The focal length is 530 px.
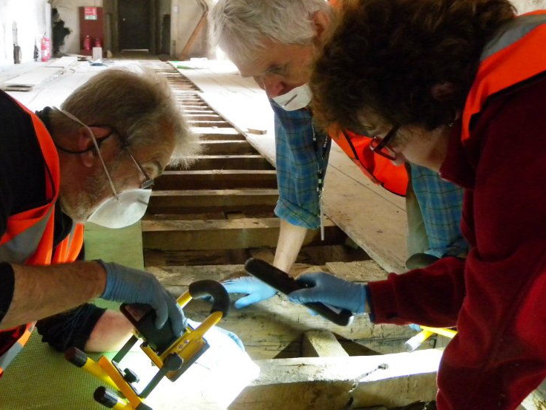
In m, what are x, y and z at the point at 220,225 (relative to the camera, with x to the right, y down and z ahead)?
(-0.29, 0.11, 2.97)

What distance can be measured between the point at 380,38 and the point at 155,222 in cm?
222

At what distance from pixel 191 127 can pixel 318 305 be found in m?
0.66

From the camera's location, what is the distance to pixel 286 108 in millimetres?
1970

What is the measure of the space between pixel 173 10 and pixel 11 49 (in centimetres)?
658

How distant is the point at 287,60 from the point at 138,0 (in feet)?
50.0

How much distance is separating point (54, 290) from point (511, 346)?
984mm

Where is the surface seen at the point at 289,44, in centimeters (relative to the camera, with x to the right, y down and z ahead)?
(5, -52, 173)

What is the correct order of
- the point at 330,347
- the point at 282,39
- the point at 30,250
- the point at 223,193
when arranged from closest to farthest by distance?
1. the point at 30,250
2. the point at 282,39
3. the point at 330,347
4. the point at 223,193

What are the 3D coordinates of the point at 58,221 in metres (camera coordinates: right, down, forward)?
(-0.60, 0.05, 1.49)

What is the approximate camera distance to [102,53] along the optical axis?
1387 centimetres

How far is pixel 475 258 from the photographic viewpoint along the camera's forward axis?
3.36ft

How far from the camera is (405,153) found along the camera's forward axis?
1173 millimetres

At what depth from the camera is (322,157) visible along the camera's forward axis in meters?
2.41

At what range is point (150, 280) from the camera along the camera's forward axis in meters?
1.43

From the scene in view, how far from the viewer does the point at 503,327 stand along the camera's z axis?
98 centimetres

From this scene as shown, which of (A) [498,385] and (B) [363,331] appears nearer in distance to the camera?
(A) [498,385]

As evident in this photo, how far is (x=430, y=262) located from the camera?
2.09 meters

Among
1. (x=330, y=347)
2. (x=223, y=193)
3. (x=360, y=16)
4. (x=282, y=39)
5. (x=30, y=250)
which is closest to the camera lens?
(x=360, y=16)

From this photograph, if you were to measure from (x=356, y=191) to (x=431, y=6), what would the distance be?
2.68m

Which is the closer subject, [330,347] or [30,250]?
[30,250]

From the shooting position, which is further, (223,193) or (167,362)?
(223,193)

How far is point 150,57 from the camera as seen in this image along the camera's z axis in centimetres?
1523
